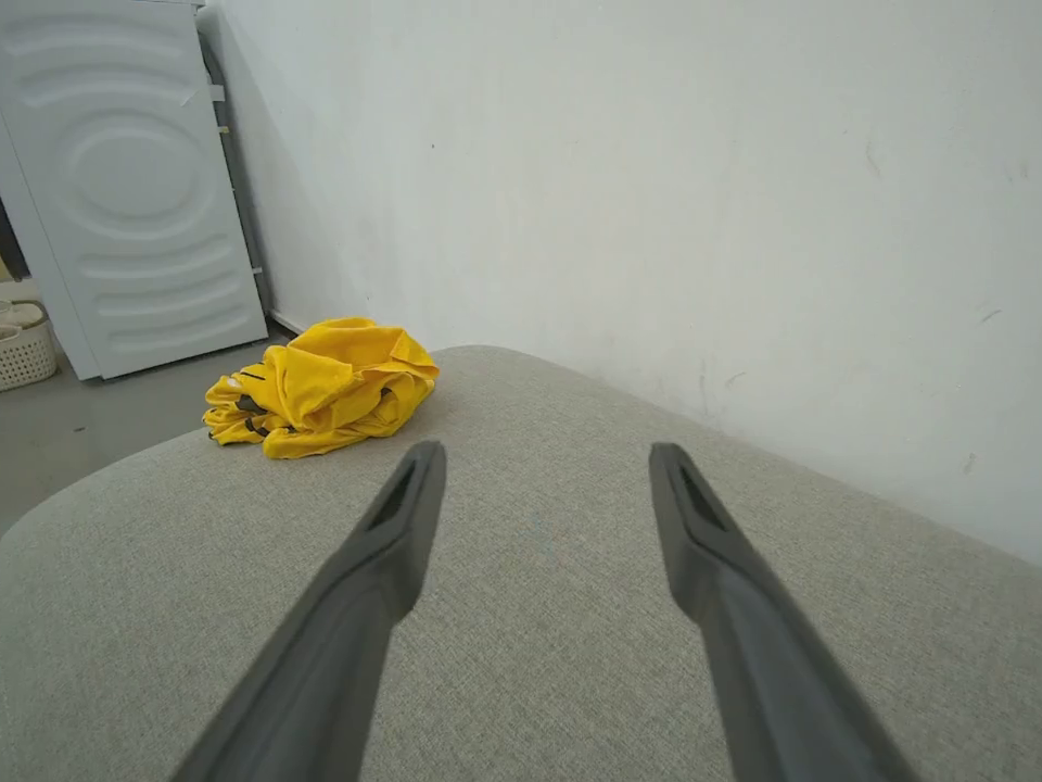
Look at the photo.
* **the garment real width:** 0.09 m
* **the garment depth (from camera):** 0.39 m
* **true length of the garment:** 0.20 m
